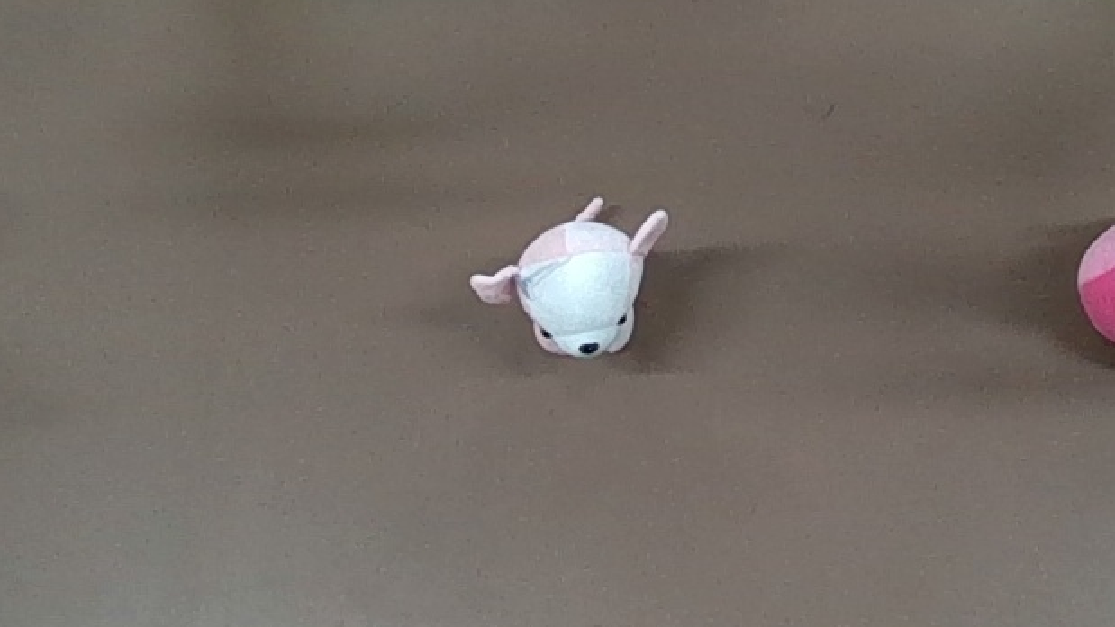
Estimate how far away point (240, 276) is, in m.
1.15
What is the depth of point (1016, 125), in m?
1.19
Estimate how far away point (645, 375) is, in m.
1.10
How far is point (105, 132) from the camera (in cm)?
120.0
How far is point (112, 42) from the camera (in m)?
1.24
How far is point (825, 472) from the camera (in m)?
1.06
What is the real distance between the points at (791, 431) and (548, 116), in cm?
40.1
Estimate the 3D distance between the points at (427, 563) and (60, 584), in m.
0.32
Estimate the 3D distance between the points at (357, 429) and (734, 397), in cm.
34.9
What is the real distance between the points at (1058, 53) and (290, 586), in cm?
89.7
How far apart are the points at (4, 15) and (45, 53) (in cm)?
6.6
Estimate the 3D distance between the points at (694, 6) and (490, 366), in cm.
43.2
